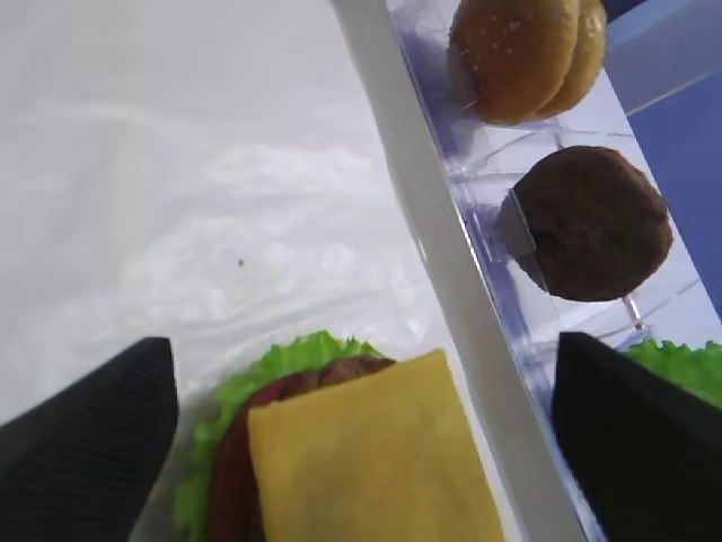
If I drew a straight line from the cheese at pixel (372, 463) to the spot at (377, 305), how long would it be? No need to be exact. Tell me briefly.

93 millimeters

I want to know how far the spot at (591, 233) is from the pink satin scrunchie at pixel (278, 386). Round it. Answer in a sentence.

The camera can't see the pink satin scrunchie from here.

